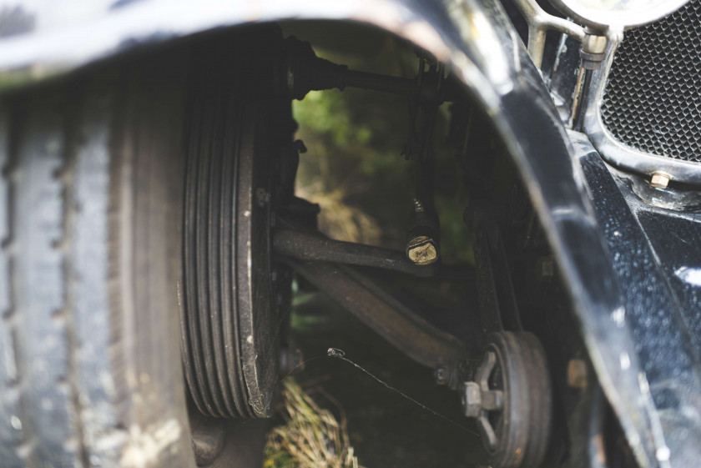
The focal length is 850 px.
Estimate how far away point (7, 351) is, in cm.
71.6
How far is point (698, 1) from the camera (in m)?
0.889
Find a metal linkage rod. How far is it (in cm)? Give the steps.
Pixel: (384, 314)
Edge pixels: (285, 259), (457, 361)
Apparent size = sqrt((457 - 285)^2 + (361 - 259)^2) = 200 px
True size ≈ 24.0 cm
Depth = focal length * true size / apparent size = 850 * 24.0 / 200 = 102.0 cm
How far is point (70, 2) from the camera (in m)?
0.691
